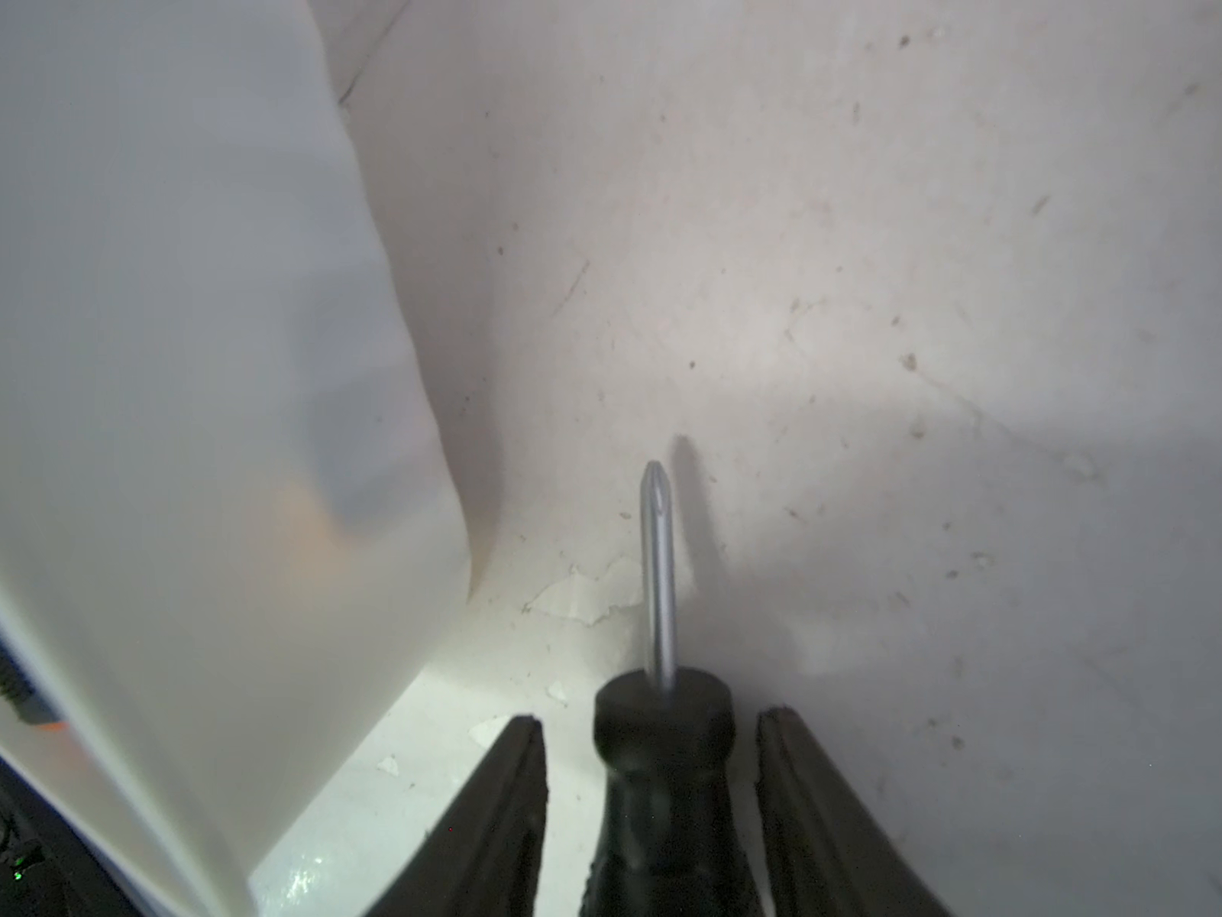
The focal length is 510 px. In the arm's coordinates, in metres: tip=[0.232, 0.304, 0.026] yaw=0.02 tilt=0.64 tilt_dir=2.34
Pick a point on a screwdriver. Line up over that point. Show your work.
Screwdriver: pixel (669, 864)
Spot straight below the gripper: (652, 745)
Offset right in the picture ≈ 0.009 m
Offset up in the picture ≈ -0.009 m
Picture right, in the arm's axes = (cos(yaw), sin(yaw)) = (cos(0.02), sin(0.02)) = (1.000, 0.020)
Picture up, in the arm's axes = (-sin(yaw), cos(yaw)) = (-0.020, 1.000)
Move = offset right × picture right + offset up × picture up = 0.009 × (1.000, 0.020) + (-0.009) × (-0.020, 1.000) = (0.009, -0.009) m
Goal = tip + move = (0.232, 0.304) + (0.009, -0.009) = (0.241, 0.295) m
Length of the move = √(0.009² + (-0.009)²) = 0.013 m
Lined up already (within 0.02 m)? 0.013 < 0.02, so yes
